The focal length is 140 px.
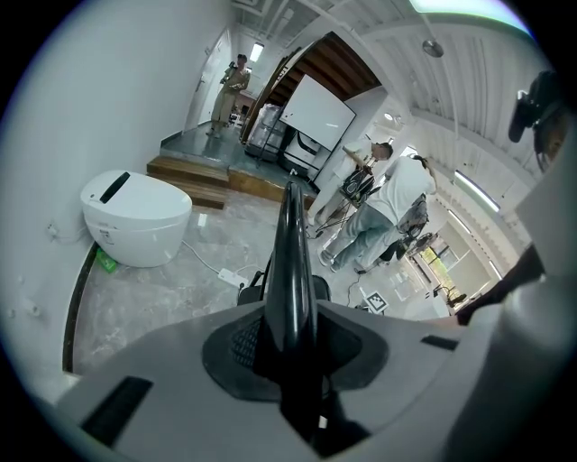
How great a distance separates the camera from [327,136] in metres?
2.211

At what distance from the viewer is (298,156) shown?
2657 mm

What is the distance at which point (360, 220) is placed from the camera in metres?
1.291

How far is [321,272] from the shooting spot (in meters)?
1.556

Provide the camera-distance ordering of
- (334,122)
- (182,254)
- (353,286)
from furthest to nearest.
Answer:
1. (334,122)
2. (353,286)
3. (182,254)

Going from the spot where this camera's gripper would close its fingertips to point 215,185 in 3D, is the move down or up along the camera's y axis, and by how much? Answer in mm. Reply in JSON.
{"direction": "up", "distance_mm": 636}

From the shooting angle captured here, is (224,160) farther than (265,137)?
No

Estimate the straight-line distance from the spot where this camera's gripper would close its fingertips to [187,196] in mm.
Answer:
935

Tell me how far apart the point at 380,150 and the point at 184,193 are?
2.173 meters

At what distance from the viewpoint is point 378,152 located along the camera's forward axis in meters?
1.480

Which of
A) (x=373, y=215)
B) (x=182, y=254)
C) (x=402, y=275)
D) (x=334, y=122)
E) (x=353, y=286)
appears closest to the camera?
(x=182, y=254)

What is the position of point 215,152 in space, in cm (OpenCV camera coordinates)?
(-120.0, -128.3, 183.8)

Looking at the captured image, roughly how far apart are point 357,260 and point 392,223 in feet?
3.831

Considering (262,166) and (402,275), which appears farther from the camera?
(402,275)

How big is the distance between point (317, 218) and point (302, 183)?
33.30 inches

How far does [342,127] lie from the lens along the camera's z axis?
6.972 feet

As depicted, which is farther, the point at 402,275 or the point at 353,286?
the point at 402,275

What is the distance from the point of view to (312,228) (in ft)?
7.053

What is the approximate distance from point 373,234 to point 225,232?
151.1 cm

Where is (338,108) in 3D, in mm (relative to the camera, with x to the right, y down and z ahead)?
(847, -2197, 1857)

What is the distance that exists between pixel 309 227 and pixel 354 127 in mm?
2093

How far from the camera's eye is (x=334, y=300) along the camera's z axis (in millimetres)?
1332

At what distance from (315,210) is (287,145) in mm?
1715

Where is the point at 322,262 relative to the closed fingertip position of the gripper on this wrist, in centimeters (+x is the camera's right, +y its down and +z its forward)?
(38.7, 32.7, 155.7)

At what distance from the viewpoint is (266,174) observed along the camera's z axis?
2089 millimetres

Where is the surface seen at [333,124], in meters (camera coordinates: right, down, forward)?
(0.773, -1.979, 2.051)

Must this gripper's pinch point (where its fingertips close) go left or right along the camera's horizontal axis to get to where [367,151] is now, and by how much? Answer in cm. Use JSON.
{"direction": "right", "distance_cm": 100.8}
